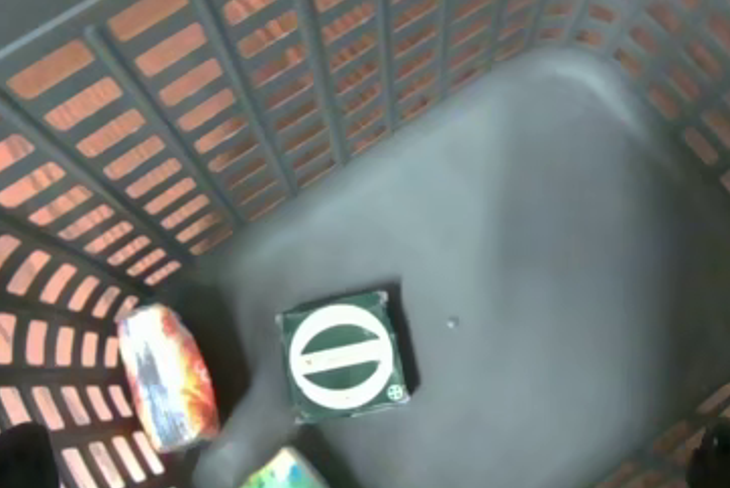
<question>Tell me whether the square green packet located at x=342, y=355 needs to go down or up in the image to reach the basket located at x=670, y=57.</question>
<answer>Up.</answer>
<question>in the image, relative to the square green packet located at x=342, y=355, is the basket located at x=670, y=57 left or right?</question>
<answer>Right.</answer>
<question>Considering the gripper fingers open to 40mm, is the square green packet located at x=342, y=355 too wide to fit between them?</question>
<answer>Yes.</answer>
